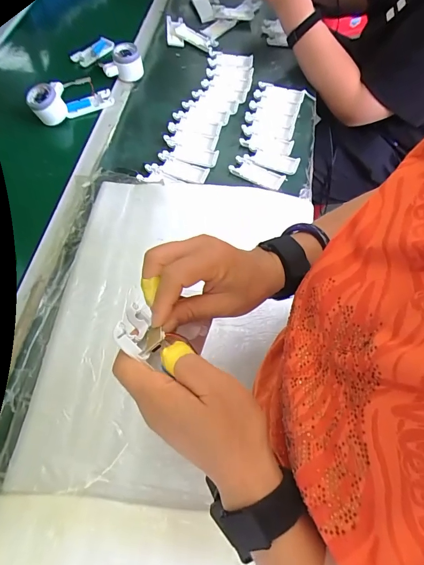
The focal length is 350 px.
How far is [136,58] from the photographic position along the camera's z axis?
750 mm

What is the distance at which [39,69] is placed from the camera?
1.388m

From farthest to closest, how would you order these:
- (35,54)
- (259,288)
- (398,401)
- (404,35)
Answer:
(35,54) > (404,35) > (259,288) > (398,401)

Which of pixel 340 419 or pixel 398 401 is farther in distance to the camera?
pixel 340 419

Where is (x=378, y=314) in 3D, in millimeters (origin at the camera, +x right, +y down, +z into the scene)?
(104, 20, 221)

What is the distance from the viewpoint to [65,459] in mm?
452

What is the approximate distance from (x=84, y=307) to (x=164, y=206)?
9.04 inches

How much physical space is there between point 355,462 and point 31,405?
17.12 inches

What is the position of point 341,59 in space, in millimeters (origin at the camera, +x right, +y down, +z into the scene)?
(282, -486, 772)

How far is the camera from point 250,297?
0.957 feet

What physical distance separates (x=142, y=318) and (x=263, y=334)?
0.292 metres

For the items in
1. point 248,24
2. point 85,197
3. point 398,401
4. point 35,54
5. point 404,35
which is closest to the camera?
point 398,401

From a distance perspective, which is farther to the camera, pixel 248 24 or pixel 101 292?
pixel 248 24

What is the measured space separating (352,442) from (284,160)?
0.596 meters

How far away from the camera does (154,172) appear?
2.181 feet

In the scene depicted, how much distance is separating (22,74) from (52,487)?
1.636m

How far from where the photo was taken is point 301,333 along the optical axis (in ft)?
0.871

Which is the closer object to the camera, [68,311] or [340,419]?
[340,419]

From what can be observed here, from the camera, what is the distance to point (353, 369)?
0.212m

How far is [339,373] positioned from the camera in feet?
0.742

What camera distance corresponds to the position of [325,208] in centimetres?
103.1

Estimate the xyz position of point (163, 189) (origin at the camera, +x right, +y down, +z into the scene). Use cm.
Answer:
(-8.9, -16.9, 64.1)

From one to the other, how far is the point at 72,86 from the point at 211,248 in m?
0.636
